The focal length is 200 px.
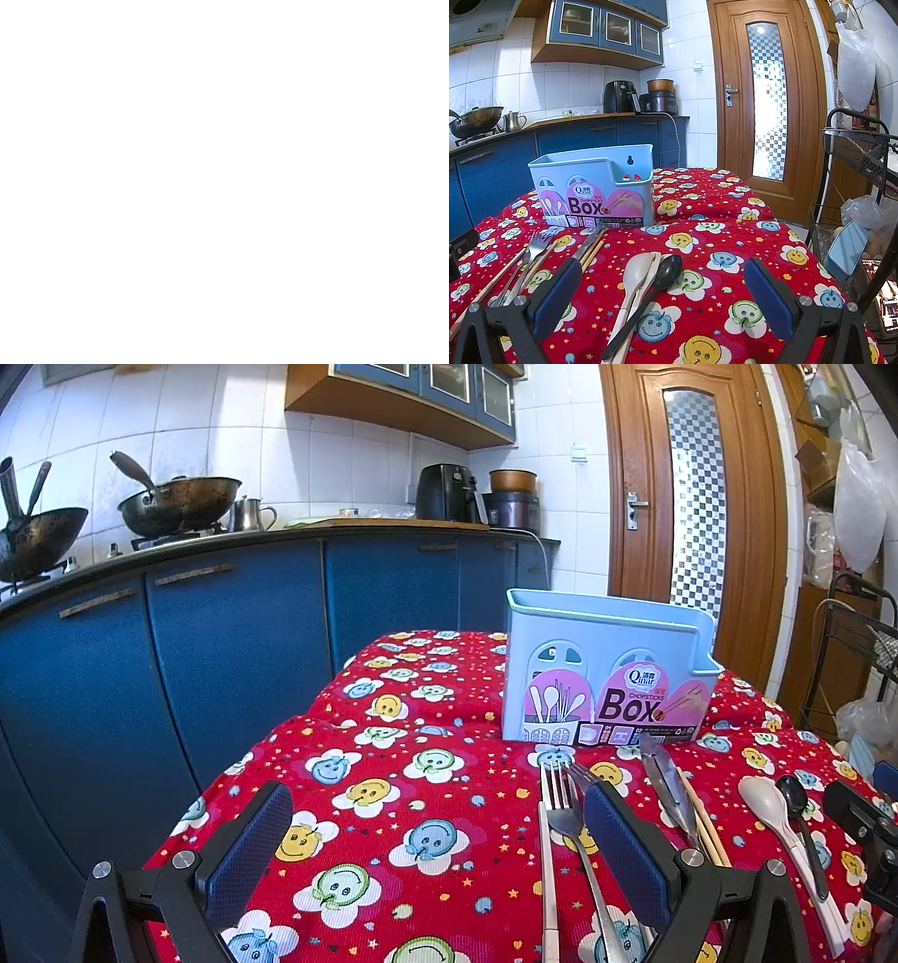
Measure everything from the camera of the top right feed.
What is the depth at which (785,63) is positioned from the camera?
42.62 inches

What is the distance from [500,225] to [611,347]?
0.339 m

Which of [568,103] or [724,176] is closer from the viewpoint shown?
[724,176]

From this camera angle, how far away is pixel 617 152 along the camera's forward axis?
295mm

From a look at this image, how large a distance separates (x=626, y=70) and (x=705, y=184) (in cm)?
168.3

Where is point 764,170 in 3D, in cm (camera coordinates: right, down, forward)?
(71.9, -10.7, 143.0)

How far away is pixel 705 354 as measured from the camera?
9.0 cm

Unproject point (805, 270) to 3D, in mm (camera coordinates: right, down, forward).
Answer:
(142, 89, 157)

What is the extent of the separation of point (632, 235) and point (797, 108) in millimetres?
1454

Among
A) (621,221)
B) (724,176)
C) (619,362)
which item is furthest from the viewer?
(724,176)

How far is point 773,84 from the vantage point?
120.3 centimetres

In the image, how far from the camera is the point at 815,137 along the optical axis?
3.669 feet

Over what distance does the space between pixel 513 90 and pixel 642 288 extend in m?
1.416

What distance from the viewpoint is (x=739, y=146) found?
1.486m

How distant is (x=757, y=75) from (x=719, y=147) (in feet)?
2.281

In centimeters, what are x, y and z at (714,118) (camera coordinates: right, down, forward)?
(33.4, -52.5, 153.9)

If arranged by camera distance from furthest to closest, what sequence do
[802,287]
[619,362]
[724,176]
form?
1. [724,176]
2. [802,287]
3. [619,362]

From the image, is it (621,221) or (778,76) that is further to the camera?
(778,76)

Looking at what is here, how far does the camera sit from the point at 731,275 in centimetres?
16.7

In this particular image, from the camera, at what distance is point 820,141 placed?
1101 mm

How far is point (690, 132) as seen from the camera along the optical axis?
5.520 ft

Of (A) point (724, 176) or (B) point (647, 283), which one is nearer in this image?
(B) point (647, 283)

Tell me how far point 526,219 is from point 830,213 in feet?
4.907
